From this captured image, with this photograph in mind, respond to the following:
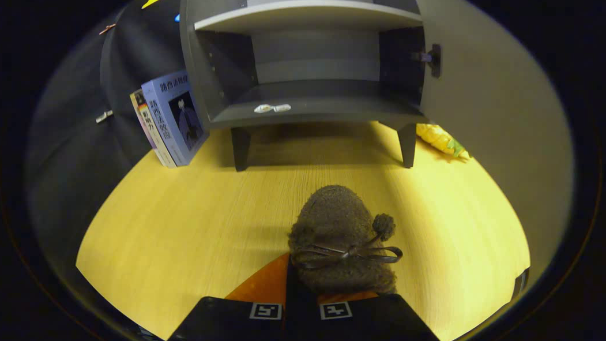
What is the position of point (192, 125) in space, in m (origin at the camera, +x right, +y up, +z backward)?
(-0.281, 0.134, -0.414)

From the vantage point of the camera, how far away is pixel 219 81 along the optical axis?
27.3cm

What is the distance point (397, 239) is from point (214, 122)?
0.311 meters

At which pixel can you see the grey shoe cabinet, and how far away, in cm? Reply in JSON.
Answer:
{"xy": [309, 70], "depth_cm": 46.0}

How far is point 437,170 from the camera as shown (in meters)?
0.295

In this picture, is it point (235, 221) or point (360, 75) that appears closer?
point (235, 221)

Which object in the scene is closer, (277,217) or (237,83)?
(277,217)

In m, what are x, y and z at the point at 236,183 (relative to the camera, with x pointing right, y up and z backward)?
(-0.116, -0.025, -0.317)

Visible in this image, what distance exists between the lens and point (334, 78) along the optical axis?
469 millimetres

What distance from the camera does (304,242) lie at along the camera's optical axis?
119mm

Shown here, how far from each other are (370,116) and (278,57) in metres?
0.378

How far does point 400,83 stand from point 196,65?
0.370 meters

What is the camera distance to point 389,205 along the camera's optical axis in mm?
244

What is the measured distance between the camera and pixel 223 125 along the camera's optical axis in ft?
0.830

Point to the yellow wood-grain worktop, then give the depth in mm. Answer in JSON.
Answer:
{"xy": [176, 226], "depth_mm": 243}

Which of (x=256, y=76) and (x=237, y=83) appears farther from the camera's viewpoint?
(x=256, y=76)

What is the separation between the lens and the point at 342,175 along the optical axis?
30.6 cm

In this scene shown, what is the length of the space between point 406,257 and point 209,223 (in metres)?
0.273

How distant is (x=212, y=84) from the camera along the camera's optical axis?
25.1 centimetres
